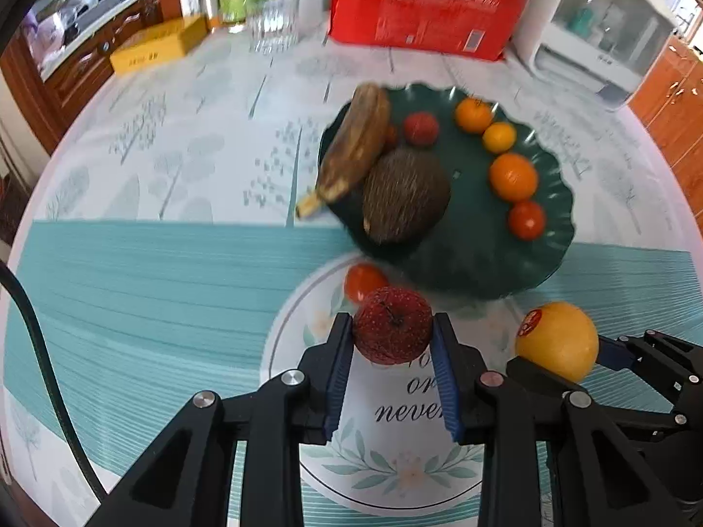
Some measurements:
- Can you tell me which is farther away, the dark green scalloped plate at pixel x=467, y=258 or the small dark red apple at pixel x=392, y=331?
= dark green scalloped plate
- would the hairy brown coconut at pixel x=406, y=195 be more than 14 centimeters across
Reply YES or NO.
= NO
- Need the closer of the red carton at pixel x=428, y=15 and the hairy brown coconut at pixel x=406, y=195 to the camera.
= hairy brown coconut
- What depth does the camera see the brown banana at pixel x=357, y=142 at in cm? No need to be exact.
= 19
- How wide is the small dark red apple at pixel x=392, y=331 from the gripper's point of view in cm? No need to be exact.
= 3
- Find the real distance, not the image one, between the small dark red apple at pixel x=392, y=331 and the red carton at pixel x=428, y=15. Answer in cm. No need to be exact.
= 42
